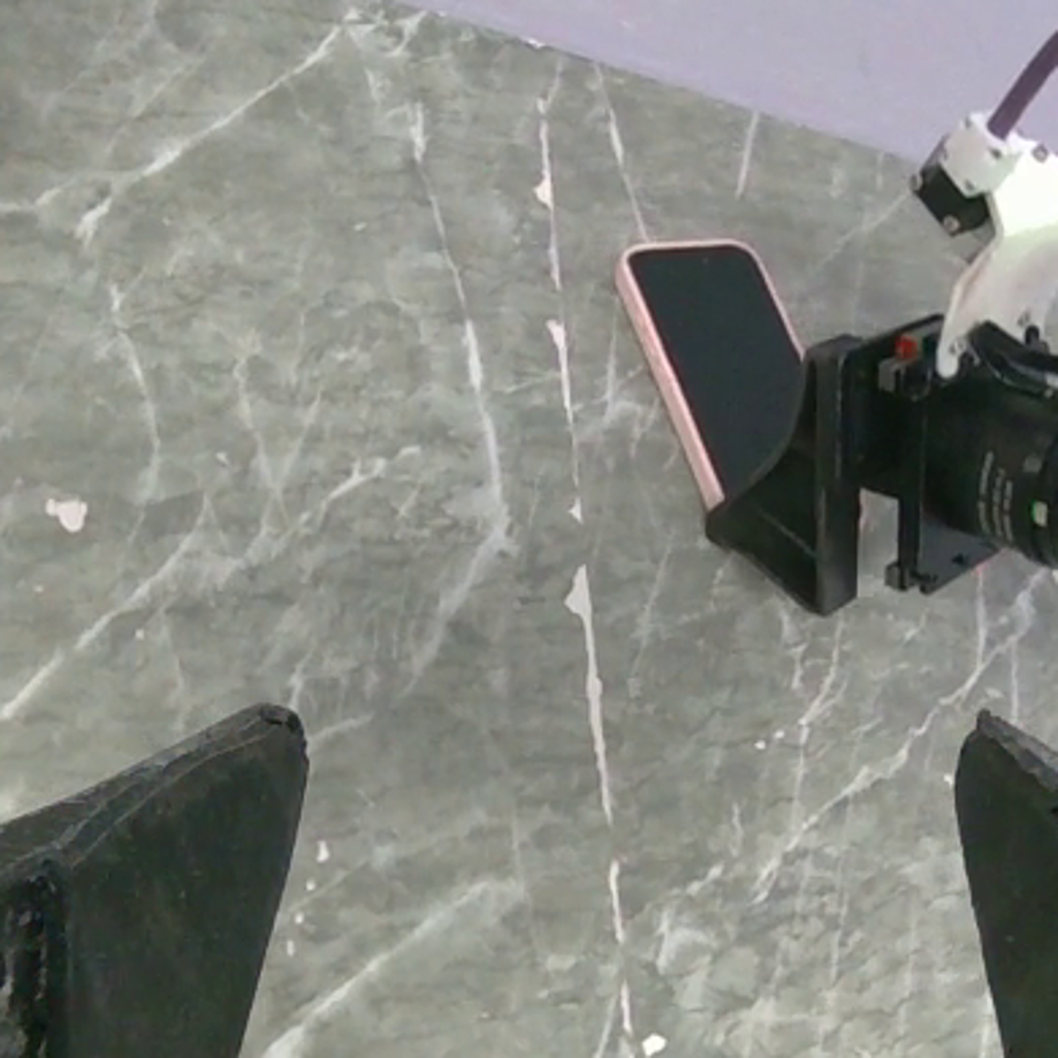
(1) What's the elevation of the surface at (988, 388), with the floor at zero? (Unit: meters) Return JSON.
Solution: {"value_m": 0.137}
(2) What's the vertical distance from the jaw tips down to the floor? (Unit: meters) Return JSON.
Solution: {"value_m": 0.251}
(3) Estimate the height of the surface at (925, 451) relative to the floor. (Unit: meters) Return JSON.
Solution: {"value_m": 0.116}
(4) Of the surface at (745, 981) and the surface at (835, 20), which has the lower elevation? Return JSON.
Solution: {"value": "surface at (745, 981)"}
